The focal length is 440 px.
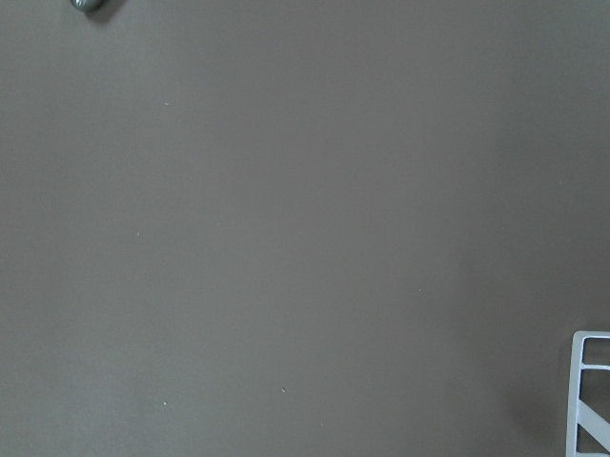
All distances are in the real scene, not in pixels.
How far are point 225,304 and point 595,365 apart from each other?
323 millimetres

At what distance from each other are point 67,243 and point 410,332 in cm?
31.6

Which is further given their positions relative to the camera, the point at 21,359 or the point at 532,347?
the point at 21,359

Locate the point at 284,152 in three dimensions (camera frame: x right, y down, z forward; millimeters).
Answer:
(-18, -68, 384)

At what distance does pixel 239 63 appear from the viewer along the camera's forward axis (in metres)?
0.382

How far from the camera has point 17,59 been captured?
0.393 metres

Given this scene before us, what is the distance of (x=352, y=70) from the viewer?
1.235 feet

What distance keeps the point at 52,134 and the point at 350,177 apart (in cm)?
26.7

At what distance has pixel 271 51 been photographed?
0.379 meters

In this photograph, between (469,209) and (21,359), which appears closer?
(469,209)

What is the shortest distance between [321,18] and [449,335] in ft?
0.961

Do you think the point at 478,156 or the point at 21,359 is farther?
the point at 21,359

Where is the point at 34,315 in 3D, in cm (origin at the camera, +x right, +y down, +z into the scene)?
(-24.8, 7.8, 40.5)

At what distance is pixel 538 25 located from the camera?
36.5cm

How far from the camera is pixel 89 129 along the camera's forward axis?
1.289 feet

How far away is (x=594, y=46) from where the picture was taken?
1.192 feet

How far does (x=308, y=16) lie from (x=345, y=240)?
19.3 centimetres

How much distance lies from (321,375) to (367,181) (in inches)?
6.93

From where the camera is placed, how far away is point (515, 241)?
0.377 m

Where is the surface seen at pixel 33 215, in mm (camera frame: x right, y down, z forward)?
(-246, -14, 400)

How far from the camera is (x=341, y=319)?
389 mm
